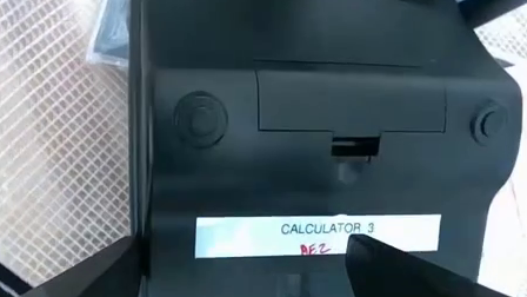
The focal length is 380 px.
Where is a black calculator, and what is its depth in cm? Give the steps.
Location: (311, 210)
Edges: (132, 186), (501, 186)
Size in the image = 501 - 132 = 369 px
True size ≈ 10.7 cm
Distance = focal length × true size / size in the image = 380 × 10.7 / 369 = 11.0 cm
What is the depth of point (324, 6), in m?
0.107
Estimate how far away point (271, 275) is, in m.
0.108
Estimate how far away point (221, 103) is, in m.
0.096
